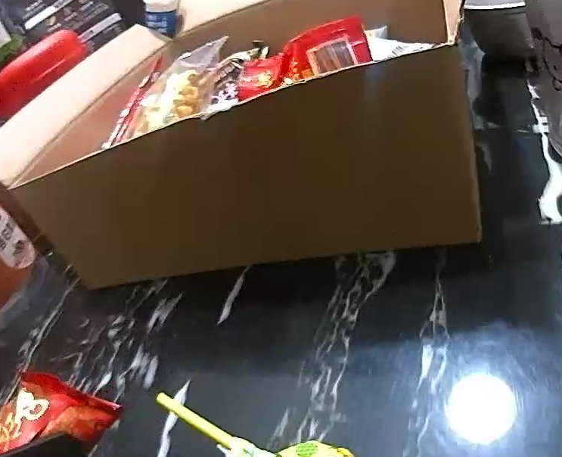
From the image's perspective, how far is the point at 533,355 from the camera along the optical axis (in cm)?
13.6

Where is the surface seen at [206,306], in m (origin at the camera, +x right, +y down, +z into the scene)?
(-0.036, 0.037, 0.223)

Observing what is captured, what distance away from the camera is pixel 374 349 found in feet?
0.542

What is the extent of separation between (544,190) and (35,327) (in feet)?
1.040

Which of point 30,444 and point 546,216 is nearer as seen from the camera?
point 30,444

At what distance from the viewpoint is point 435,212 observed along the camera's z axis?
183mm

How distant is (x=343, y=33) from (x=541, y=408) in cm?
21.9

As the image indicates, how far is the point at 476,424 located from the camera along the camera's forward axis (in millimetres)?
126

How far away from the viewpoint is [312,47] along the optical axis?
265 millimetres

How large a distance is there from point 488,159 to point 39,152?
0.852 feet

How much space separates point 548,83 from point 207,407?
0.212 meters

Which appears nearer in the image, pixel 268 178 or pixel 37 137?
pixel 268 178

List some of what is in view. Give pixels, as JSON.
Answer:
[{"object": "yellow stick", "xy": [197, 424]}]

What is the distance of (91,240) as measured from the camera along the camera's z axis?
245mm

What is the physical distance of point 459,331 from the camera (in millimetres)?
156

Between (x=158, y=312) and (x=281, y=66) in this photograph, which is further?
(x=281, y=66)

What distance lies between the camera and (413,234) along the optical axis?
0.632 ft

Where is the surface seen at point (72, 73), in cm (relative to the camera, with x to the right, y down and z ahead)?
(-15.5, -12.6, 31.7)
